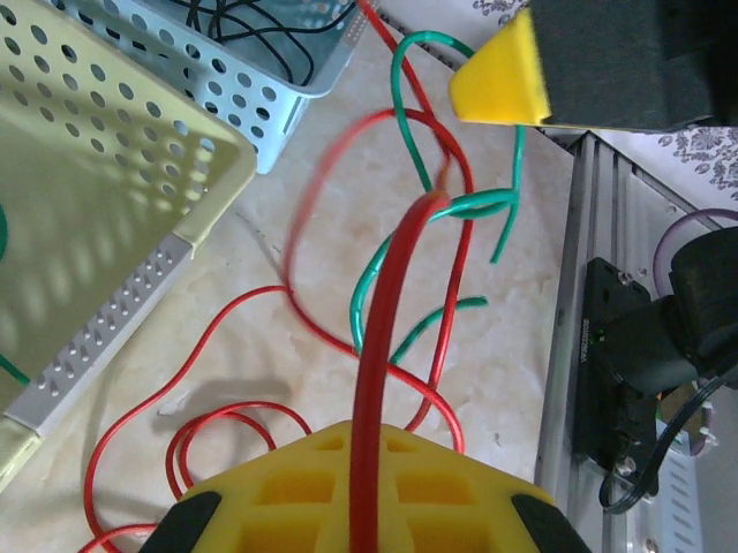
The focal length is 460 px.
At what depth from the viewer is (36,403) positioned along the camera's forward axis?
0.130m

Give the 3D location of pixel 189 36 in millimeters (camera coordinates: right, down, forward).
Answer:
(-87, -124, 228)

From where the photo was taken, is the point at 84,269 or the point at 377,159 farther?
the point at 377,159

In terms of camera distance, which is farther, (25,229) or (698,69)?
(25,229)

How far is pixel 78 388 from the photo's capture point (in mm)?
141

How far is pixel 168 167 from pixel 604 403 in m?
0.330

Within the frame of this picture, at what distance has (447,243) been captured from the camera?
0.356 m

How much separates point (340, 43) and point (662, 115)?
0.202 meters

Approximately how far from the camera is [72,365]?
138mm

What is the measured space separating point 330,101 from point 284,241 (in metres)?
0.152

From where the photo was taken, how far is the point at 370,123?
38.4 centimetres

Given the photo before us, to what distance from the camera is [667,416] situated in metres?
0.364

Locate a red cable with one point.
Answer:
[376, 369]

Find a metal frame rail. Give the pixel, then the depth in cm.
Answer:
(573, 300), 38.8 cm

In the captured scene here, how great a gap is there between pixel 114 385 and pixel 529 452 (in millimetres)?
250

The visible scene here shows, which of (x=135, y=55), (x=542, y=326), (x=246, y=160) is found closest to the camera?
(x=246, y=160)

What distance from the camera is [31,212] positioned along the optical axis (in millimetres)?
233

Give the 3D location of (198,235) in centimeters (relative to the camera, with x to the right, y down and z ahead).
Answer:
(-6.4, -1.8, 17.8)

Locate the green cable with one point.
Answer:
[456, 207]

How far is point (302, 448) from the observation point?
0.254 ft
